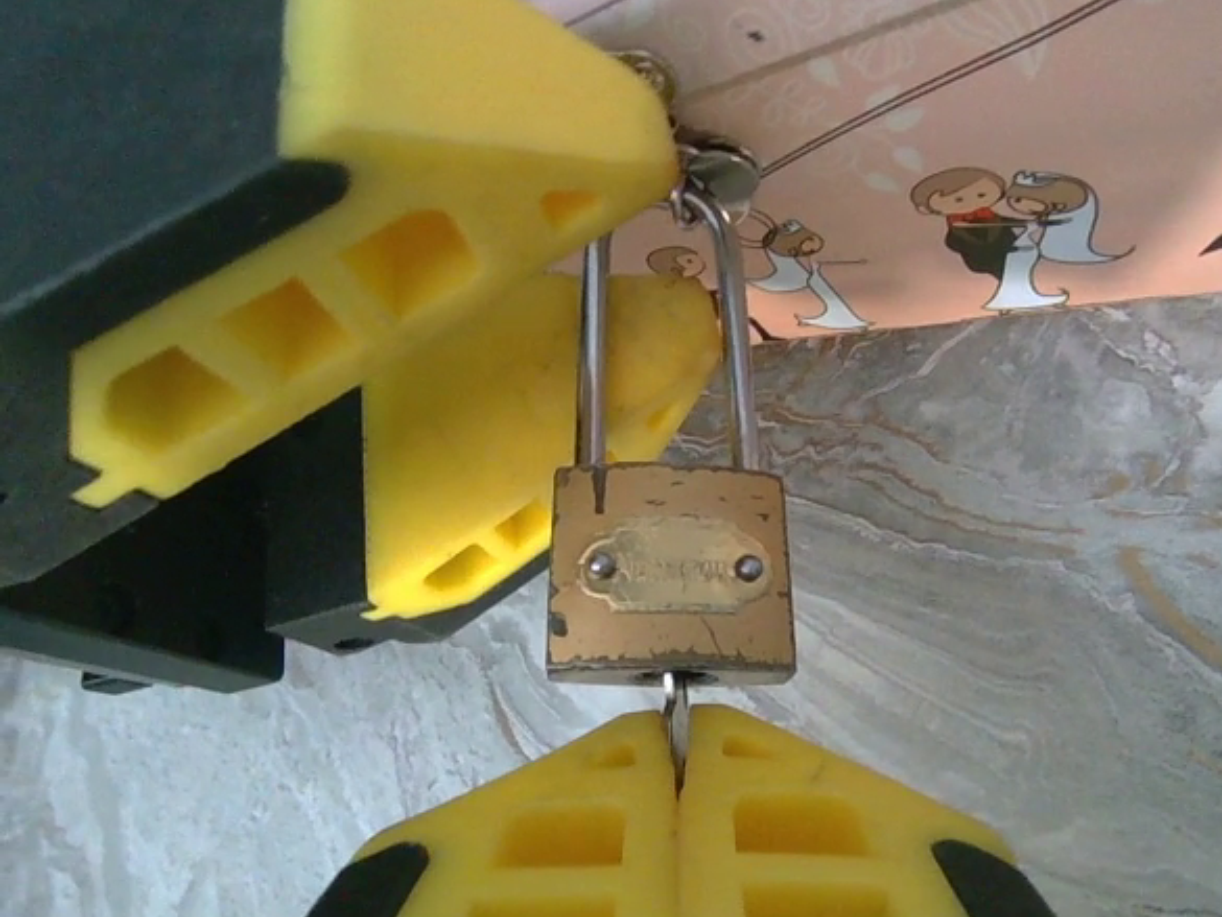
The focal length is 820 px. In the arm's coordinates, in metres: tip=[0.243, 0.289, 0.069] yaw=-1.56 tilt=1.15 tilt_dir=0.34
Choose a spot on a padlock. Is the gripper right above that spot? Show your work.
Padlock: at (671, 554)
Going straight down, the gripper lands at: (874, 817)
Error right in the picture: about 0.009 m (measured in the arm's xy plane; from this camera angle, the point appears left of the landing spot)
Error up in the picture: about 0.017 m
Picture right, in the arm's axes = (cos(yaw), sin(yaw)) = (cos(-1.56), sin(-1.56)) = (0.011, -1.000)
Picture up, in the arm's axes = (-sin(yaw), cos(yaw)) = (1.000, 0.011)
Move = error right * picture right + error up * picture up = 0.009 * (0.011, -1.000) + 0.017 * (1.000, 0.011) = (0.017, -0.009) m
Goal = tip + move = (0.243, 0.289) + (0.017, -0.009) = (0.260, 0.280) m
Length of the move = sqrt(0.017^2 + (-0.009)^2) = 0.019 m
Lined up (within 0.02 m)? 0.019 < 0.02, so yes
